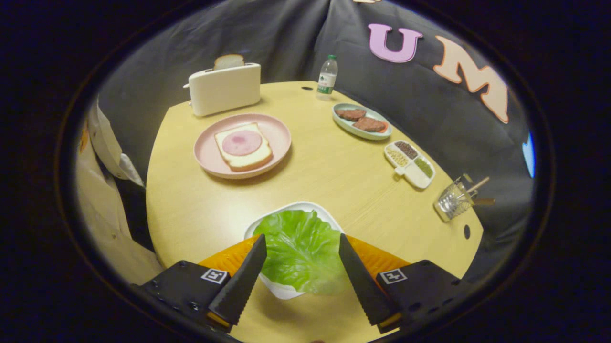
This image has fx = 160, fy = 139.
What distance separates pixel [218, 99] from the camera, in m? 0.345 m
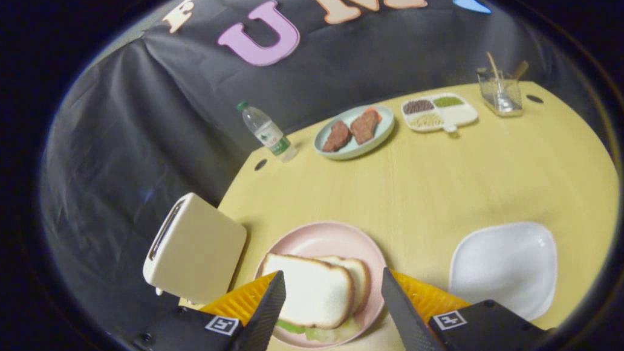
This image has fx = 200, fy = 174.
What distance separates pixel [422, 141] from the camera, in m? 0.342 m
